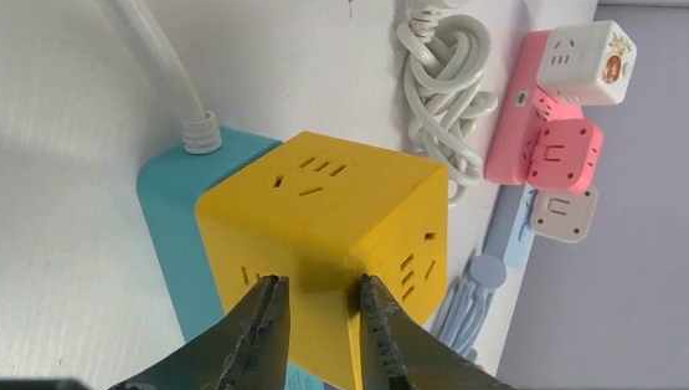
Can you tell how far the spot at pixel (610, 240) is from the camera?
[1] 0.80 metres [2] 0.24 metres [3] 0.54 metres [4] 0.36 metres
1

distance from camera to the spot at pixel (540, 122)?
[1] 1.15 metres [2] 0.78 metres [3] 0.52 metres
3

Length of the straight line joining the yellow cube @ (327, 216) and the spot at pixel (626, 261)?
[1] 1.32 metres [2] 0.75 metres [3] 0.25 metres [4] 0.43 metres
2

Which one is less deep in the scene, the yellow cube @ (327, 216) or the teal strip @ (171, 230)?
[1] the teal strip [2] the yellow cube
2

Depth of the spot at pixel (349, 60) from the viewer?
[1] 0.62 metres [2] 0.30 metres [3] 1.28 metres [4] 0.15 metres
2

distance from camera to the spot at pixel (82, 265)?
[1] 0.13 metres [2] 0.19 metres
2

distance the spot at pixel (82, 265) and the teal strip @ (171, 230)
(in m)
0.03 metres

